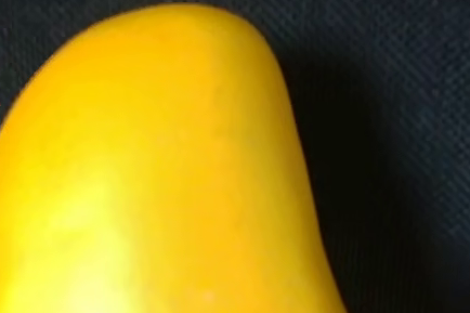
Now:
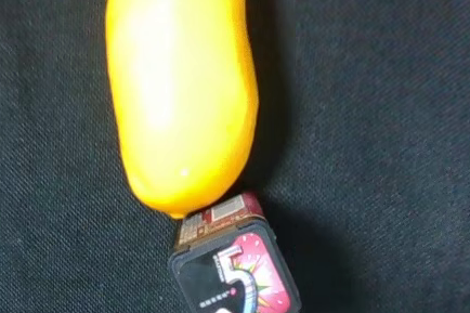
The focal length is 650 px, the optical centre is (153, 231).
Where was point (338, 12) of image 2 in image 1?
[460, 187]
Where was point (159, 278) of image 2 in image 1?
out of view
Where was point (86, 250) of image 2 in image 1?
out of view
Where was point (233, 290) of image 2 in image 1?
out of view
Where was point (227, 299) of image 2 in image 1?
out of view
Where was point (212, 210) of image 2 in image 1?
out of view
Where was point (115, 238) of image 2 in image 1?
out of view
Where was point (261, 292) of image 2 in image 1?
out of view
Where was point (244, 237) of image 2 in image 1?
out of view
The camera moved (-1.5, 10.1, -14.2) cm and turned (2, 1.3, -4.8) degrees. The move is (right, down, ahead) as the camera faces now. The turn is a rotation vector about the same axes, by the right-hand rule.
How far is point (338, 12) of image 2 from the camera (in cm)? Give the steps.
In image 1: (460, 187)
Lens distortion: small
Corrected for the turn = (460, 187) rotated by (-2, -1.3, 4.8) degrees = (443, 235)
Parallax in y = 235 − 12 = 223 px
Pixels from centre = 235 − 231 = 4 px
Depth = (focal length × move down − pixels from centre × move ahead) / parallax = (650 × 10.1 − 4 × (-14.2)) / 223 = (6565 − (-56.8)) / 223 = 6621.8 / 223 = 29.7 cm
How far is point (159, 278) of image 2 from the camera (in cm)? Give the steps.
In image 1: out of view, so can't triangulate
Depth by eye ≈ 33.5 cm
